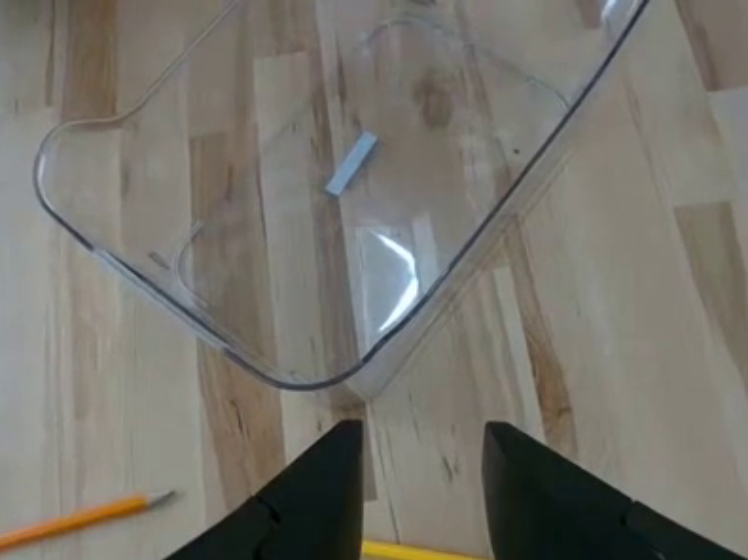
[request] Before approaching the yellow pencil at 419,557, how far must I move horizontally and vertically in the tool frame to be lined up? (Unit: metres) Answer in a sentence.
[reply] To line the gripper up with the yellow pencil at 419,557 in its own frame, it should move 0.010 m right and 0.143 m down.
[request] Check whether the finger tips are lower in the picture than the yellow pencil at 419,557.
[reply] No.
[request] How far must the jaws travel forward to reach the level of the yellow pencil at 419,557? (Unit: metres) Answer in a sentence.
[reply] The yellow pencil at 419,557 lies ahead of the gripper tips, along the gripper axis, by 0.148 m.
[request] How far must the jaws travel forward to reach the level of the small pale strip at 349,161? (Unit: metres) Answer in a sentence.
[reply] The small pale strip at 349,161 lies ahead of the gripper tips, along the gripper axis, by 0.284 m.
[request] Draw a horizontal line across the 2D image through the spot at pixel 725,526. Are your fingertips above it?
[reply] Yes.
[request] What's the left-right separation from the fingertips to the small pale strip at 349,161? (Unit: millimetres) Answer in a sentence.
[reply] Centering the tool tip on the small pale strip at 349,161 calls for a sideways translation of 28 mm left.
